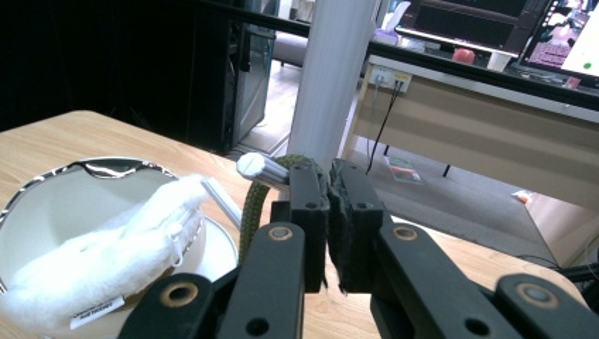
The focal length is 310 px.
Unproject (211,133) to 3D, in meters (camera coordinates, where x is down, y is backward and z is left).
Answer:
(-0.181, -1.559, 0.445)

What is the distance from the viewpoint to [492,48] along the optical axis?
4.721ft

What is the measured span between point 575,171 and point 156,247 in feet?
5.56

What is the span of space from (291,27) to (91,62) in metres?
0.83

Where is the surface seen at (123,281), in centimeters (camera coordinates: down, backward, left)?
(5.8, -15.6, 8.9)

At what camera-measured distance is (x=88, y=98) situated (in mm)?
1261

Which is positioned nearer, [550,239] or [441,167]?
[550,239]

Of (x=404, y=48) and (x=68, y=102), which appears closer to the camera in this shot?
(x=404, y=48)

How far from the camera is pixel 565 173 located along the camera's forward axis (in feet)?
4.32

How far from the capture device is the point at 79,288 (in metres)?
0.15

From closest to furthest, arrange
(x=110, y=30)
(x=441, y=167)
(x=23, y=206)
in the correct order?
(x=23, y=206)
(x=110, y=30)
(x=441, y=167)

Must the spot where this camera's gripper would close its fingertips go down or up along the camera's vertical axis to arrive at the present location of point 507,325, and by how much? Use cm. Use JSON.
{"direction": "down", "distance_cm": 1.8}

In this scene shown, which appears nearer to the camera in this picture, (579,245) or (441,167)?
(579,245)

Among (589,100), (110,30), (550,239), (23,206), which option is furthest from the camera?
(550,239)

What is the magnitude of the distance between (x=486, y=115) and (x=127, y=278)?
1487 millimetres

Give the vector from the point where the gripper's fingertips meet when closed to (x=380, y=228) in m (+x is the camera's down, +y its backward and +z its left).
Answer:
(0.008, 0.039, -0.011)

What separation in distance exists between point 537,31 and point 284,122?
1586 mm

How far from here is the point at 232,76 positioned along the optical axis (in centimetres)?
150.8

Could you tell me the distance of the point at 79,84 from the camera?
1.21 meters

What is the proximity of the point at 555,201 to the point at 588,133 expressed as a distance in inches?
23.43

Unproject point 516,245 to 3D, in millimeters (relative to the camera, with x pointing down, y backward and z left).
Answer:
(394, -1580, -1128)

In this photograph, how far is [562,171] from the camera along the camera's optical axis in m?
1.32

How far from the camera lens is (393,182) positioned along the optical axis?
1.89 meters

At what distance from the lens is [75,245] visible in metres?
0.22

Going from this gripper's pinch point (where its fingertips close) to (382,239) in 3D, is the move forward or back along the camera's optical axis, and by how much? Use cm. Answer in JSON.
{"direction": "back", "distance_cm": 4.3}

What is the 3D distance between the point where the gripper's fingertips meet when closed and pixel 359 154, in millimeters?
1941

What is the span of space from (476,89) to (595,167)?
592 millimetres
